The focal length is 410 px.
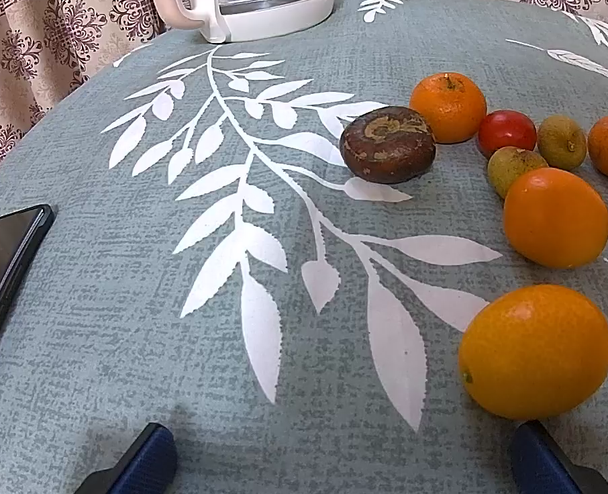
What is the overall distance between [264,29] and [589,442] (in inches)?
15.70

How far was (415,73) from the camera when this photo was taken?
25.6 cm

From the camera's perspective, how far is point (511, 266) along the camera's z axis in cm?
13.9

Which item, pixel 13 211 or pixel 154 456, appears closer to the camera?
pixel 154 456

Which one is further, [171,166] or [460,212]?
[171,166]

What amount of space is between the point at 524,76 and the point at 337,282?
8.95 inches

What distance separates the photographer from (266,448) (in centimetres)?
10.4

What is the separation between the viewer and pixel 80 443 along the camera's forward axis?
0.108 meters

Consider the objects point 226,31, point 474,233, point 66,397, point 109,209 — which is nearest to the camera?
point 66,397

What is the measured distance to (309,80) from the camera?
0.857ft

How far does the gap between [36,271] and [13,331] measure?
0.034 metres

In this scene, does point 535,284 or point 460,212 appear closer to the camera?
point 535,284

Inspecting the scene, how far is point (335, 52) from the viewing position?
296 mm

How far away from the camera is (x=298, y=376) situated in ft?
0.392

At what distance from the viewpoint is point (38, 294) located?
0.516 ft

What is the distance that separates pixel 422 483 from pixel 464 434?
19mm

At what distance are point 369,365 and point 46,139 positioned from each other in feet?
0.940

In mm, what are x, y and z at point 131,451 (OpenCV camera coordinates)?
(-45, 49, 88)

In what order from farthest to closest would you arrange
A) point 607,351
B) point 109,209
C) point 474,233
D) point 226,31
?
point 226,31, point 109,209, point 474,233, point 607,351

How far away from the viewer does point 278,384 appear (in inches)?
4.67

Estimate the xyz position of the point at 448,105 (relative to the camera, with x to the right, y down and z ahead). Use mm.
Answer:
(67, -70, 182)

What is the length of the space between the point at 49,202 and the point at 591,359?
262mm

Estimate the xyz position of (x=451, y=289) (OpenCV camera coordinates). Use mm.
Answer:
(51, 14, 135)
